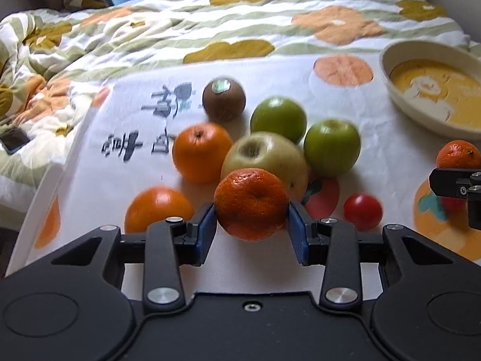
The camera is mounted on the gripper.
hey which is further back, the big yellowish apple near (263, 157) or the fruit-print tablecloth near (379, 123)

the fruit-print tablecloth

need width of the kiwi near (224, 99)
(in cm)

4.8 cm

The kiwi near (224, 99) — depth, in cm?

31.9 cm

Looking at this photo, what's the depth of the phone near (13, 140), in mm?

652 mm

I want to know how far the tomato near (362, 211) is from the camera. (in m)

0.222 m

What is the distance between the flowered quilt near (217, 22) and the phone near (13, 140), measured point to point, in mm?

749 mm

